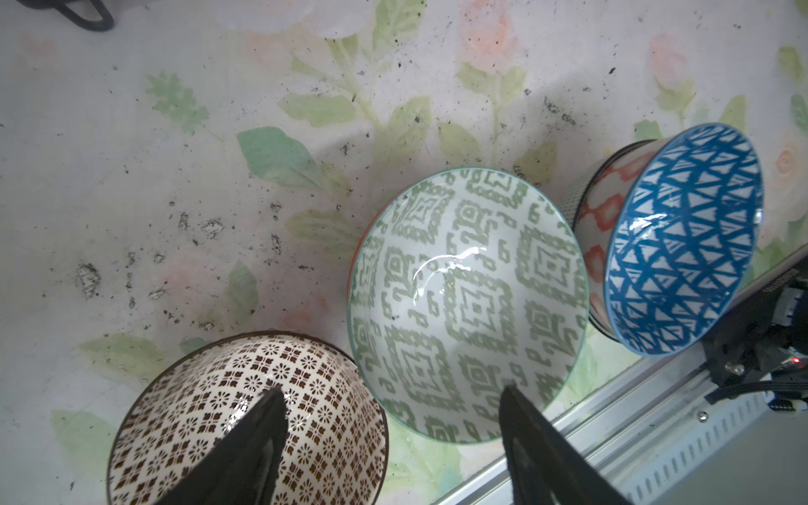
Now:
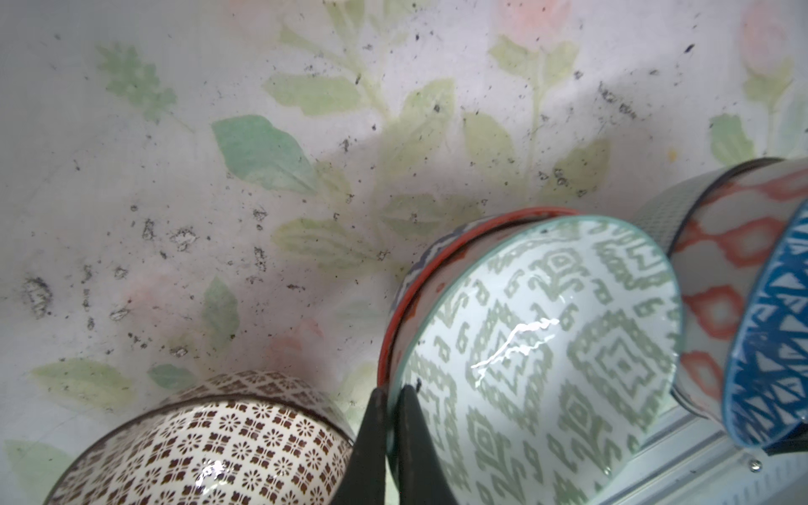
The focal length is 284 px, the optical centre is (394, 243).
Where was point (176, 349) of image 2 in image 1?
[204, 324]
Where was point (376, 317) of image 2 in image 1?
hidden
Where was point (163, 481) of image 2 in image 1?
[199, 430]
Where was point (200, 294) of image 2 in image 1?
[225, 275]
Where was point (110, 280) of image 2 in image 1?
[150, 264]
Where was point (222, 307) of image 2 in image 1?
[244, 286]
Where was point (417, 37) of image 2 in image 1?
[399, 64]
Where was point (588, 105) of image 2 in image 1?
[537, 115]
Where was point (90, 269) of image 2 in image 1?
[133, 255]
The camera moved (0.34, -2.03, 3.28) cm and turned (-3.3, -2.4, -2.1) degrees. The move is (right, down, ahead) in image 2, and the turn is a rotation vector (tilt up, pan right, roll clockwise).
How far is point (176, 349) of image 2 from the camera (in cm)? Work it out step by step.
Same point in image 1: (204, 324)
Lens distortion: small
Corrected for the turn = (204, 324) rotated by (3.3, 2.4, 2.1) degrees = (221, 298)
Parallax in y = 298 - 349 = -51 px
Pixels from centre = 298 - 243 = 55 px
Depth = (focal length * move down - pixels from centre * move ahead) / parallax = (284 * (-2.03) - 55 * 3.28) / (-51) = (-576.52 - 180.4) / (-51) = -756.92 / (-51) = 14.8 cm
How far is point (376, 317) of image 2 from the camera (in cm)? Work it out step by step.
Same point in image 1: hidden, so can't triangulate
Depth ≈ 16.3 cm
